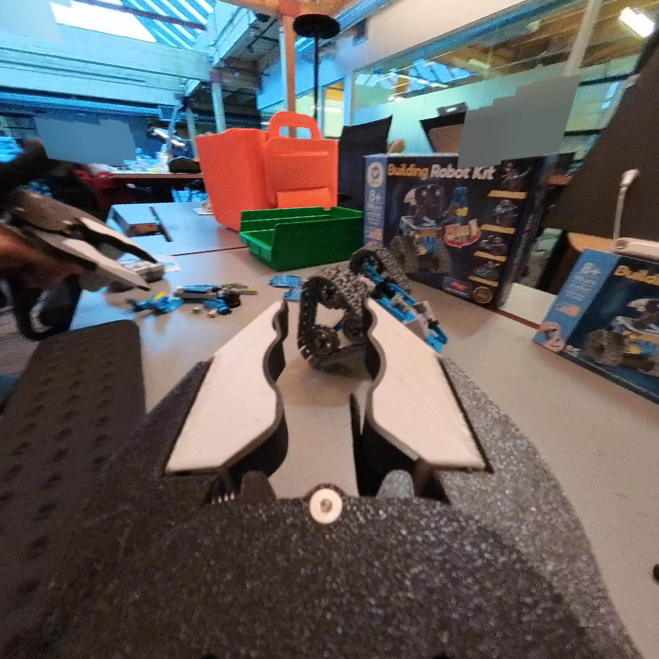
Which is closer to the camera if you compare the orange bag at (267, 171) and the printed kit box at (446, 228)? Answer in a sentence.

Weighing the orange bag at (267, 171) against the printed kit box at (446, 228) for camera distance, the nearer is the printed kit box.

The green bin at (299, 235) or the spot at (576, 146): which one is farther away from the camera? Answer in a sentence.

Comparing the green bin at (299, 235) with the spot at (576, 146), the object at greater depth is the spot at (576, 146).

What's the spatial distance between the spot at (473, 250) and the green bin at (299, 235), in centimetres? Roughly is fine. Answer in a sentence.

The Euclidean distance from the spot at (473, 250) to the green bin at (299, 235) measures 34 centimetres.

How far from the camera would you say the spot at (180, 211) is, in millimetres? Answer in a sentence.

From where the picture was taken, the spot at (180, 211) is about 1317 millimetres away.

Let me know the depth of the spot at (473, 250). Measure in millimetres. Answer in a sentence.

The spot at (473, 250) sits 459 millimetres from the camera.

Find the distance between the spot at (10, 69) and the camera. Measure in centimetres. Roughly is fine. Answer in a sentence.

The distance from the camera to the spot at (10, 69) is 414 centimetres.

